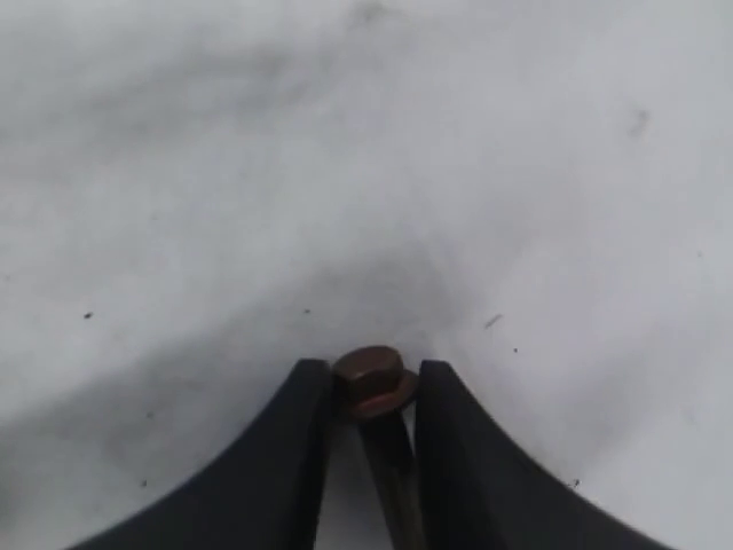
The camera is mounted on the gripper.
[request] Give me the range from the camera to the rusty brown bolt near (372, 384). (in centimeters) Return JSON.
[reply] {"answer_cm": 11}
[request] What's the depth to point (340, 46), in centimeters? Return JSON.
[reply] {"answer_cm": 12}
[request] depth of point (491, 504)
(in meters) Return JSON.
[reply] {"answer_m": 0.07}
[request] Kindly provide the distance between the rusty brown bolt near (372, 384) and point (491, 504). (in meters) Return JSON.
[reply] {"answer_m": 0.04}
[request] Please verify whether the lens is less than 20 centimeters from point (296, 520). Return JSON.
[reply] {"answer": true}
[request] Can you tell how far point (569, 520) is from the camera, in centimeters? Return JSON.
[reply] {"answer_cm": 7}
